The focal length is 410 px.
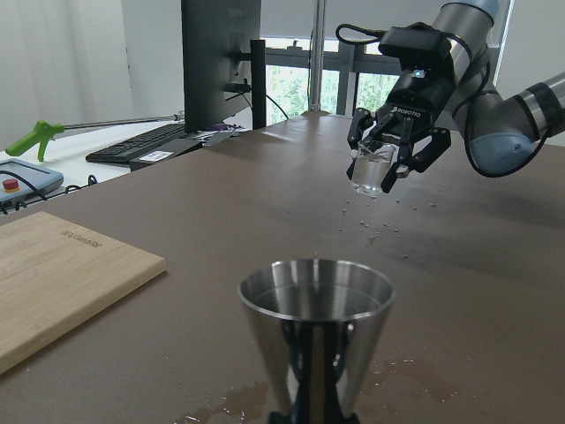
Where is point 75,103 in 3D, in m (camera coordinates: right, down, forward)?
(-1.256, -0.669, 2.482)

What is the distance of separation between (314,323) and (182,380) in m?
0.265

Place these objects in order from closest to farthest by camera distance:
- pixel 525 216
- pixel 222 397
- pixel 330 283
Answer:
1. pixel 330 283
2. pixel 222 397
3. pixel 525 216

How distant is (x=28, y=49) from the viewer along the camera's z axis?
2408 millimetres

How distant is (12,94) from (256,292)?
285.6 cm

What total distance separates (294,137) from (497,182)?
50.7 centimetres

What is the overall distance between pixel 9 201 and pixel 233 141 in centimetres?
50.5

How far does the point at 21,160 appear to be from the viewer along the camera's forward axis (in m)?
1.148

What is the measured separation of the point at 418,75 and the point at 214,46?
63.1 cm

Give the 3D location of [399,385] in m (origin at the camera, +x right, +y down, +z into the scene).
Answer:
(0.097, 0.142, 0.340)

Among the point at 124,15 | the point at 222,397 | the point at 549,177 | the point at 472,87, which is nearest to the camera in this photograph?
the point at 222,397

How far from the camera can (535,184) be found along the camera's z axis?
80.8cm

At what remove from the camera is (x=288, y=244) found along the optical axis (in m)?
0.556

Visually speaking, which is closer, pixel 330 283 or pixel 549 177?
pixel 330 283

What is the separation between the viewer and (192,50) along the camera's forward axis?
0.903 meters

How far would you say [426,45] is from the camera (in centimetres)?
47.9

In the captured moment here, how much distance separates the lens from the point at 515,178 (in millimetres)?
838

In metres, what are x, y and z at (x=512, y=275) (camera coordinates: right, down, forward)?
(0.280, 0.074, 0.501)

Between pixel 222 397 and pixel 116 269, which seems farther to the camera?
pixel 116 269

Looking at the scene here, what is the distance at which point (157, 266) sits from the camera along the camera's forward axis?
0.471 m

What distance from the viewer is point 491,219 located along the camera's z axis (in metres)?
0.648

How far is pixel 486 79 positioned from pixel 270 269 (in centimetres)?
57.1
